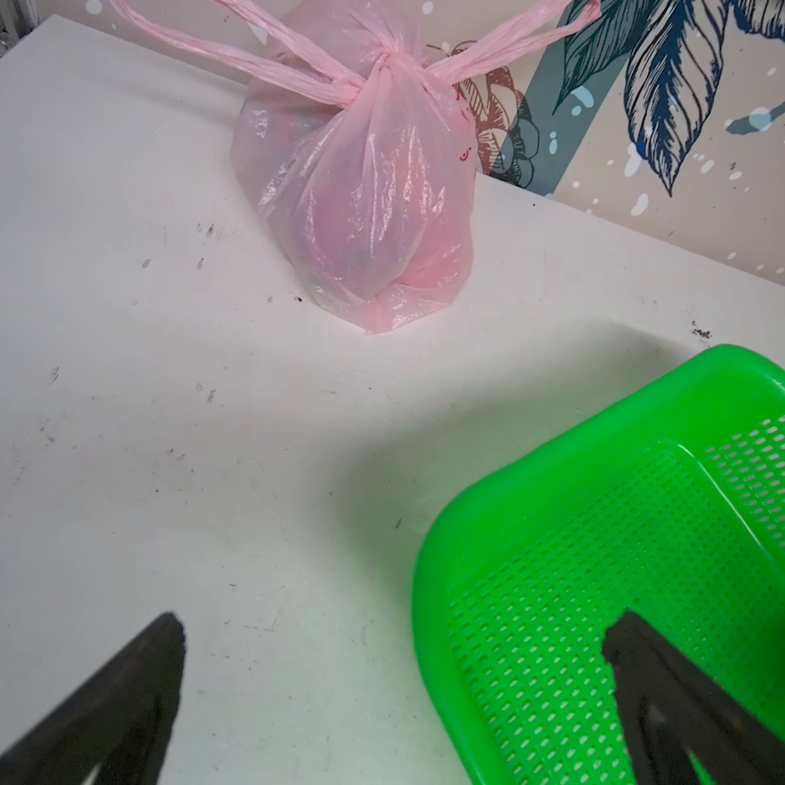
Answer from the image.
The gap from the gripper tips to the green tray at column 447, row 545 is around 13 centimetres.
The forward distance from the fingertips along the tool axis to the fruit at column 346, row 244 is 27 centimetres.
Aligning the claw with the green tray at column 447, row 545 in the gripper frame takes 3 centimetres right and 8 centimetres down.
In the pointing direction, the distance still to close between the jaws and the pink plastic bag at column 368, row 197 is 27 centimetres.
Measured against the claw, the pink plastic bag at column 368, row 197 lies left.
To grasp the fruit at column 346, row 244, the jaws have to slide left.
